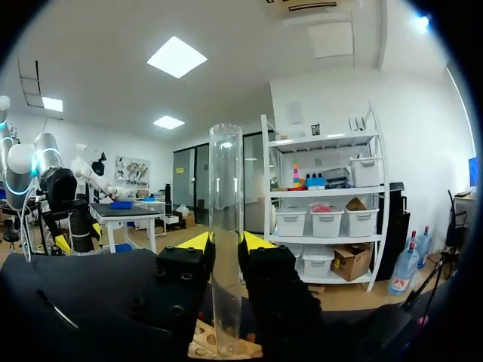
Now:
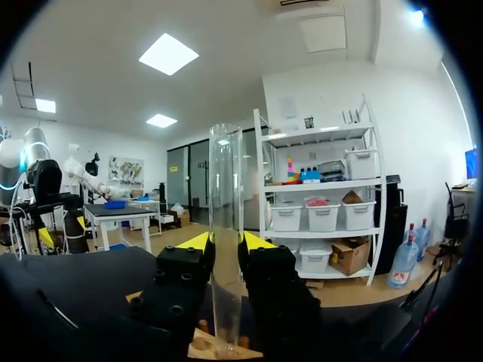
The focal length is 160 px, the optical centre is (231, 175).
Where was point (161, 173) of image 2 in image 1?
[167, 174]
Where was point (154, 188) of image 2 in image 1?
[160, 189]
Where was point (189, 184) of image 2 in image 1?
[194, 185]
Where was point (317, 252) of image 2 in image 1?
[319, 257]
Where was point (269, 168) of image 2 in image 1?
[274, 172]
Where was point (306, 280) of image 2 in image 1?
[308, 285]
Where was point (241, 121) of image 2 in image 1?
[247, 124]
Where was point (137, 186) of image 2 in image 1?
[143, 186]
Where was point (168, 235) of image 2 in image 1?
[173, 236]
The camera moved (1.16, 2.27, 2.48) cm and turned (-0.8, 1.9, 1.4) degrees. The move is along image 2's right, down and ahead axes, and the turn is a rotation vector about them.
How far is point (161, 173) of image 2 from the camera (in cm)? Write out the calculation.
In image 1: (167, 174)
Lens distortion: small
Corrected for the turn = (167, 174) rotated by (0.8, -1.9, -1.4) degrees = (161, 173)
Parallax in x = 161 − 161 = 0 px, too small to triangulate
Estimated depth ≈ 489.1 cm
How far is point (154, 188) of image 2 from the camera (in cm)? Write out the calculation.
In image 1: (160, 189)
Lens distortion: too large to triangulate
Estimated depth ≈ 458.4 cm
